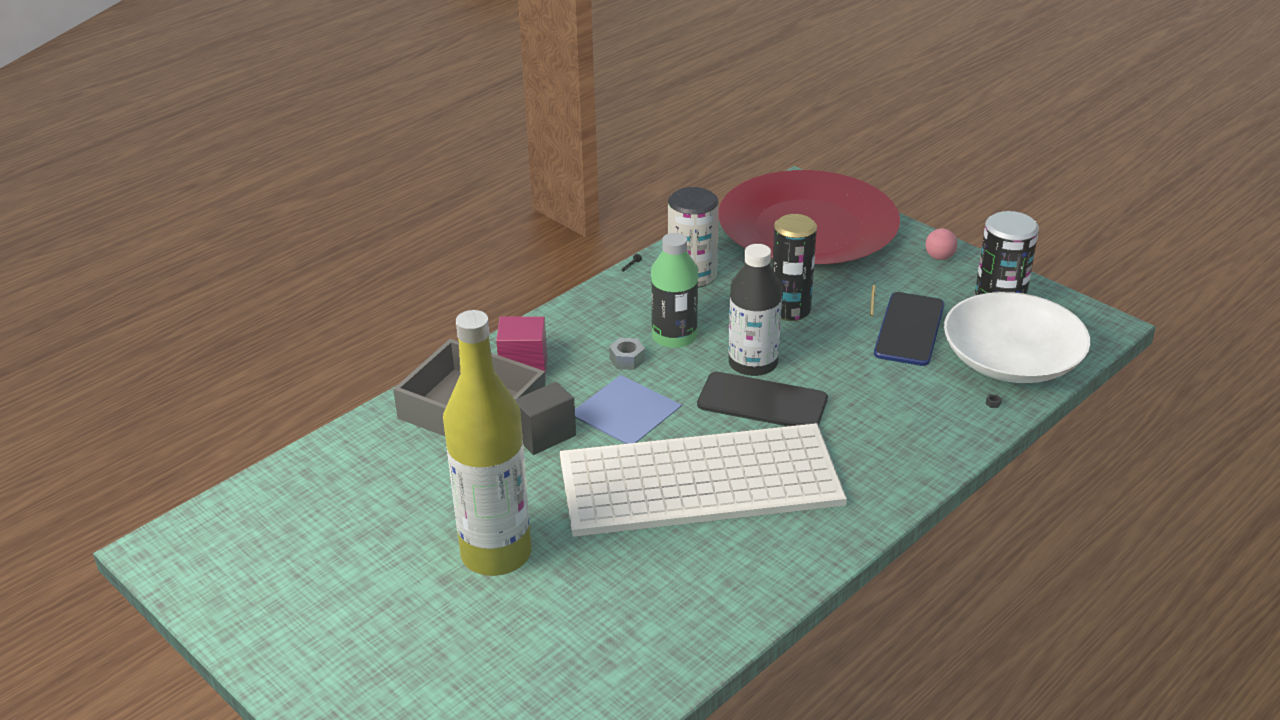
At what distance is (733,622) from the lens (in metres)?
1.43

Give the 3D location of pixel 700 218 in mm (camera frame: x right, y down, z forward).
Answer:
(78, -182, 1838)

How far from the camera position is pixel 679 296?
1.75 meters

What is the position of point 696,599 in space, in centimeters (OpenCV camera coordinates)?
(5.8, 24.4, 145.7)

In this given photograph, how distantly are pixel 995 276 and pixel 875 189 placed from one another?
30.8 cm

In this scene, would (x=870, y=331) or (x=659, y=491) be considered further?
(x=870, y=331)

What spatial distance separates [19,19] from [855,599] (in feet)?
10.35

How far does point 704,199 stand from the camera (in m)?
1.85

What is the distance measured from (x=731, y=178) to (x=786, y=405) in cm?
199.1

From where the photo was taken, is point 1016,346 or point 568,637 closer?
point 568,637

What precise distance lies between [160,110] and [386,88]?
623 millimetres

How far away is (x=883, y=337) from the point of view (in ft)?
5.90

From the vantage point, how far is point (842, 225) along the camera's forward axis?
6.630ft

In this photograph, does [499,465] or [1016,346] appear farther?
[1016,346]

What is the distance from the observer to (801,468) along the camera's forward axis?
1.59 metres

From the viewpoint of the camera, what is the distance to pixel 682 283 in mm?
1744

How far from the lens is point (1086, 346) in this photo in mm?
1727
